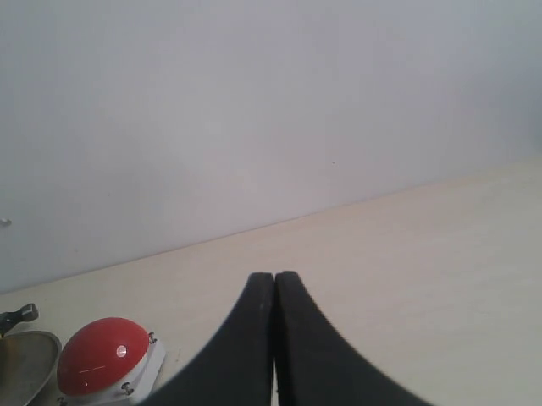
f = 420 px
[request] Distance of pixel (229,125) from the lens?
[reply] 64.6 cm.
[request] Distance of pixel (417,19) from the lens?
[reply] 60.3 cm.
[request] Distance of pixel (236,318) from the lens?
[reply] 8.9 cm.
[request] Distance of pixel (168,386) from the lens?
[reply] 6.6 cm.
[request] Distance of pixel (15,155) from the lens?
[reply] 65.2 cm.
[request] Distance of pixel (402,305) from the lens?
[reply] 44.5 cm.
